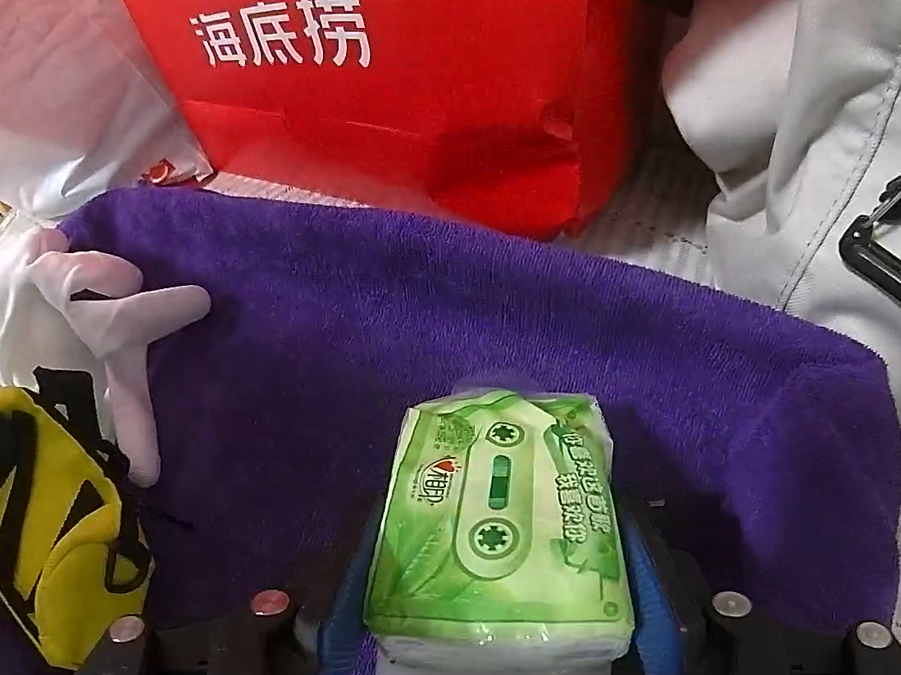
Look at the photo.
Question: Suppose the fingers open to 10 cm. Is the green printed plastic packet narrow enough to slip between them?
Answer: yep

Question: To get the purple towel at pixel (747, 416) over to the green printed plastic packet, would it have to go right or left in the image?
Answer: left

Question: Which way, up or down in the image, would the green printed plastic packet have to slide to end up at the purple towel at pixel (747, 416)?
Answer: up

